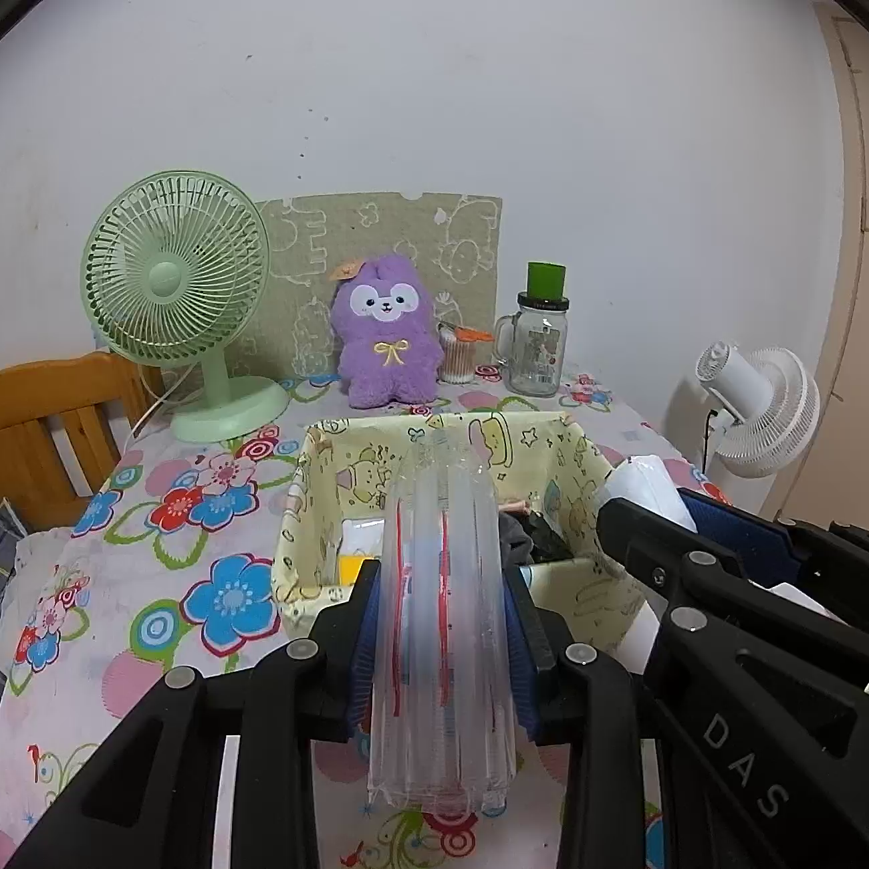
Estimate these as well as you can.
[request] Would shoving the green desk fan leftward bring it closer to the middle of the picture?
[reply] No
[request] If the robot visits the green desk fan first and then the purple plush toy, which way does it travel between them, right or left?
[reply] Right
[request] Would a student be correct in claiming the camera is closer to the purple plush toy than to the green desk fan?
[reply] No
